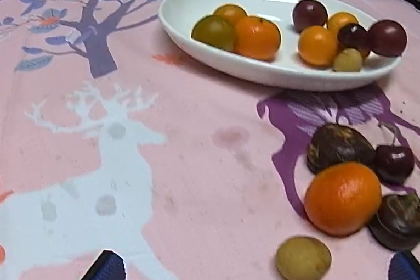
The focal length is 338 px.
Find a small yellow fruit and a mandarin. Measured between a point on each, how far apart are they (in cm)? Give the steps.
Small yellow fruit: at (303, 260), depth ≈ 15.1 cm
Mandarin: at (343, 198), depth ≈ 16.7 cm
Gap across the image ≈ 3.5 cm
Depth gap = 16.7 − 15.1 = 1.6 cm
Total distance = √(gap across the image² + depth gap²) = √(3.5² + 1.6²) = 3.8 cm
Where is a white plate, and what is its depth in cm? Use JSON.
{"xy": [206, 49], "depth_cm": 24.5}
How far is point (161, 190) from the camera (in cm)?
19.2
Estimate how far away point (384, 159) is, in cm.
21.3
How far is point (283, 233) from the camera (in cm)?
18.3
